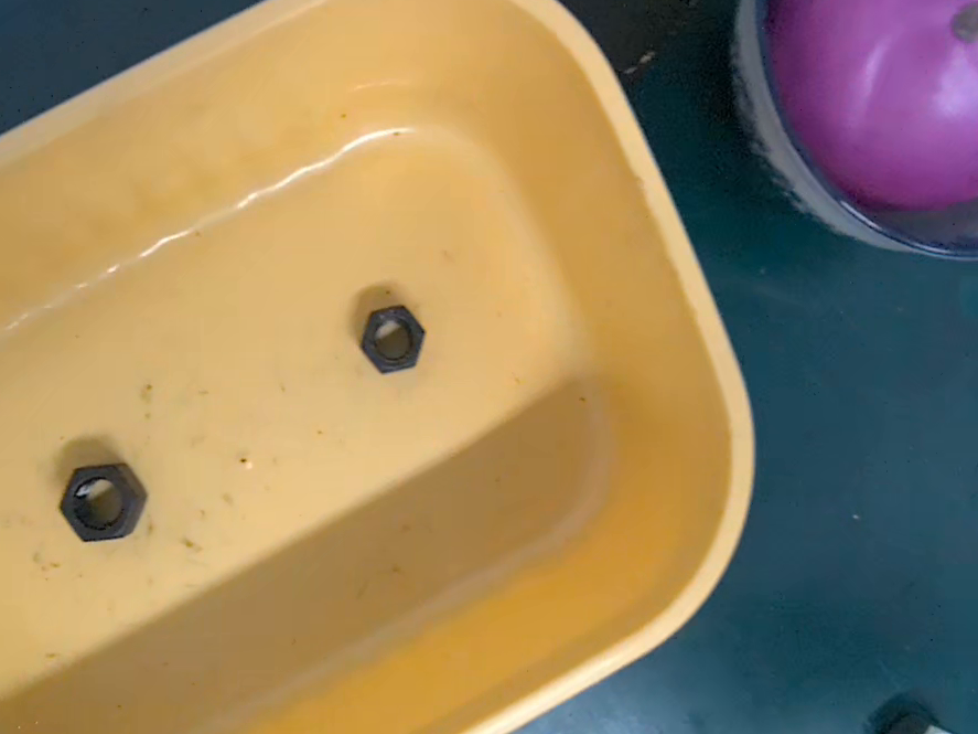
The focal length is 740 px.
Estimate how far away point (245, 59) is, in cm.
16.9
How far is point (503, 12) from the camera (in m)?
0.170
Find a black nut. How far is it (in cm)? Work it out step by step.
Pixel: (103, 496)
Edge pixels: (61, 507), (146, 497)
Apparent size = √((146 - 61)² + (507 - 497)²) = 86 px
Actual size ≈ 2.4 cm
Distance = focal length × actual size / apparent size = 740 × 2.4 / 86 = 20.7 cm
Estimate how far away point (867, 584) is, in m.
0.248
